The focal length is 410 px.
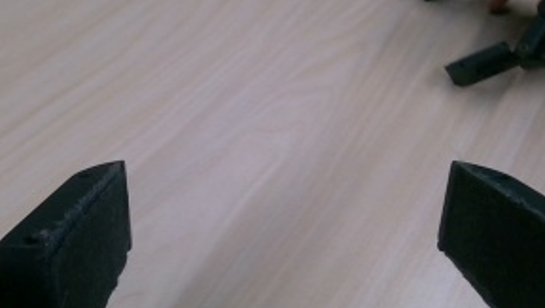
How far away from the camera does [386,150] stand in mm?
275

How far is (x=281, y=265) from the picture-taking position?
226 mm

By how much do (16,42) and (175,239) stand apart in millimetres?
192

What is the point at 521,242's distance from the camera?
75 mm

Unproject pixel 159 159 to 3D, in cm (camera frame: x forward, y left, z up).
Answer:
(24.9, 7.0, -0.4)

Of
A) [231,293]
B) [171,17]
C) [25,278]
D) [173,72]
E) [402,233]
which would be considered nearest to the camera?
[25,278]

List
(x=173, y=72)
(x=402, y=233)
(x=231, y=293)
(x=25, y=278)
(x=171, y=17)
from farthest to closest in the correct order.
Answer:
1. (x=171, y=17)
2. (x=173, y=72)
3. (x=402, y=233)
4. (x=231, y=293)
5. (x=25, y=278)

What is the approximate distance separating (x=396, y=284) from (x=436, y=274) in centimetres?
2.5

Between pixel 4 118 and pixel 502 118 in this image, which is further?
pixel 502 118

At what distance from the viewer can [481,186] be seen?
0.276 feet

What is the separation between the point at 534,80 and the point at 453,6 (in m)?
0.091

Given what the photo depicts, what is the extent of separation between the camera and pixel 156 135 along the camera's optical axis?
257mm

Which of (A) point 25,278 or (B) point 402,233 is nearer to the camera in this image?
(A) point 25,278

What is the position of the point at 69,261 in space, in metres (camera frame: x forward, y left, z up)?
(0.064, 0.033, -0.018)

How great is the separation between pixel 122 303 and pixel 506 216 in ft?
0.611

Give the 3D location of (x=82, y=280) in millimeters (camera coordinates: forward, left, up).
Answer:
(69, 33, -22)

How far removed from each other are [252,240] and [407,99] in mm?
156

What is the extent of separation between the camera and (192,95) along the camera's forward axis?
277 mm

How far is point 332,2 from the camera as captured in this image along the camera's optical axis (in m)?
0.343

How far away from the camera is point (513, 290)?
76 mm

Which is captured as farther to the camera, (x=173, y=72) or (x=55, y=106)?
(x=173, y=72)

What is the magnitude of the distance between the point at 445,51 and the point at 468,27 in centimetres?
4.1

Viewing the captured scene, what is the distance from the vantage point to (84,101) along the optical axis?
10.40 inches
